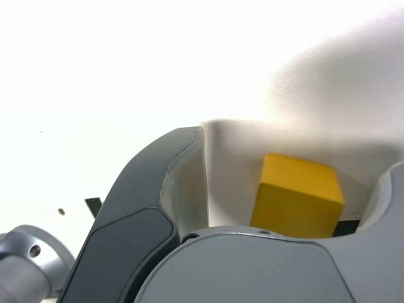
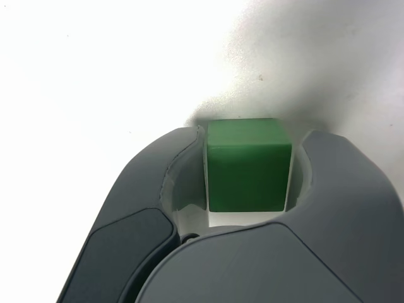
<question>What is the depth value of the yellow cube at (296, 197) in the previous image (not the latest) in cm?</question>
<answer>11.9 cm</answer>
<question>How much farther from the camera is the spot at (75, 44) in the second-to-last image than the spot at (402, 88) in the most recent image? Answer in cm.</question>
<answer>3.7 cm</answer>
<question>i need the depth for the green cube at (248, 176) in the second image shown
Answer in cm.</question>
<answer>11.5 cm</answer>
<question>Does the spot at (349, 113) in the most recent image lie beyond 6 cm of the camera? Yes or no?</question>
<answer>yes</answer>
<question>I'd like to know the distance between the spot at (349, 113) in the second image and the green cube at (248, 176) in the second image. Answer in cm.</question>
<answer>7.7 cm</answer>
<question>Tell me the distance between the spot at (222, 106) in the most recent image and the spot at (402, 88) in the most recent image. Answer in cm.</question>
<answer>9.8 cm</answer>
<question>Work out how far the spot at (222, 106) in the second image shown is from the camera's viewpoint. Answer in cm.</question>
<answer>14.7 cm</answer>
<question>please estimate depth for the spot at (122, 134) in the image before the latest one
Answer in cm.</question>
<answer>18.8 cm</answer>
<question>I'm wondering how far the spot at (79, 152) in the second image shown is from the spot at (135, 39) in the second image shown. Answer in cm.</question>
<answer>8.5 cm</answer>
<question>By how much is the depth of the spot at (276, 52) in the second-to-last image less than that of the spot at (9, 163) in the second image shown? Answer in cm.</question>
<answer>4.2 cm</answer>
